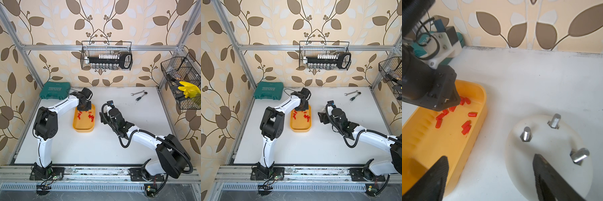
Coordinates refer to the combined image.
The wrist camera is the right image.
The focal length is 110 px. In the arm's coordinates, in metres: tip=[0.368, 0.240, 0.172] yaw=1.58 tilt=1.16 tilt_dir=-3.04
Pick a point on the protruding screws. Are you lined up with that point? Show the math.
Protruding screws: pixel (526, 133)
Spot straight below the gripper: (505, 182)
Offset right in the picture ≈ 0.038 m
Offset up in the picture ≈ 0.035 m
Picture right, in the arm's axes = (cos(yaw), sin(yaw)) = (cos(1.58), sin(1.58)) = (-0.009, 1.000)
Picture up, in the arm's axes = (-sin(yaw), cos(yaw)) = (-1.000, -0.009)
Move = offset right × picture right + offset up × picture up = 0.038 × (-0.009, 1.000) + 0.035 × (-1.000, -0.009) = (-0.035, 0.038) m
New position = tip + move = (0.368, 0.240) + (-0.035, 0.038) = (0.333, 0.278) m
Distance to move = √((-0.035)² + 0.038²) = 0.052 m
Lined up (within 0.02 m)? 0.052 ≥ 0.02, so no
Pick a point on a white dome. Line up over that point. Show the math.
White dome: pixel (550, 139)
Spot straight below the gripper: (505, 182)
Offset right in the picture ≈ 0.065 m
Offset up in the picture ≈ 0.030 m
Picture right, in the arm's axes = (cos(yaw), sin(yaw)) = (cos(1.58), sin(1.58)) = (-0.009, 1.000)
Picture up, in the arm's axes = (-sin(yaw), cos(yaw)) = (-1.000, -0.009)
Move = offset right × picture right + offset up × picture up = 0.065 × (-0.009, 1.000) + 0.030 × (-1.000, -0.009) = (-0.031, 0.065) m
New position = tip + move = (0.368, 0.240) + (-0.031, 0.065) = (0.337, 0.305) m
Distance to move = √((-0.031)² + 0.065²) = 0.072 m
Lined up before moving (within 0.02 m)? 0.072 ≥ 0.02, so no
